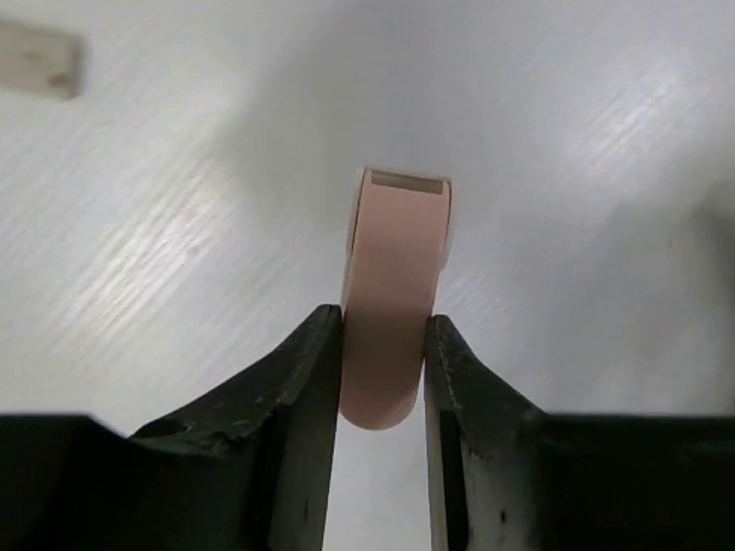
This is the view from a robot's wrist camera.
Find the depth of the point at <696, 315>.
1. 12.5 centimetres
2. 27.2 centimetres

2. 27.2 centimetres

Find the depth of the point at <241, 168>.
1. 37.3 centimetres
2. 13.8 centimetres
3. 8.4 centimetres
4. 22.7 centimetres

4. 22.7 centimetres

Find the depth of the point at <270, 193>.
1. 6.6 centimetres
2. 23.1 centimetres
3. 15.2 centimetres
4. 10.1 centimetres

2. 23.1 centimetres

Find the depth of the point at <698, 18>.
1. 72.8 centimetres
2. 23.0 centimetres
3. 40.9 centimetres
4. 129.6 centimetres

2. 23.0 centimetres

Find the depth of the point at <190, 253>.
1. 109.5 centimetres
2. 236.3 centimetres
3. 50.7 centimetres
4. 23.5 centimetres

4. 23.5 centimetres

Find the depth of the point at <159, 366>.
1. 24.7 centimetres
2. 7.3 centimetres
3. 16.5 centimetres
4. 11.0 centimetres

1. 24.7 centimetres

